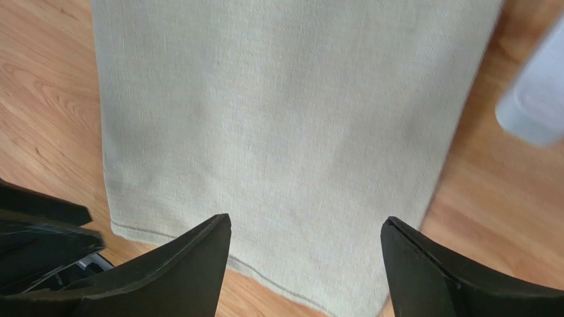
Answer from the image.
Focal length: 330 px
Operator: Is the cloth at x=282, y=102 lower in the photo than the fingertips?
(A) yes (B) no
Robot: B
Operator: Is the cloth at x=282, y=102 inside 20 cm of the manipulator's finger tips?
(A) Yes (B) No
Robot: A
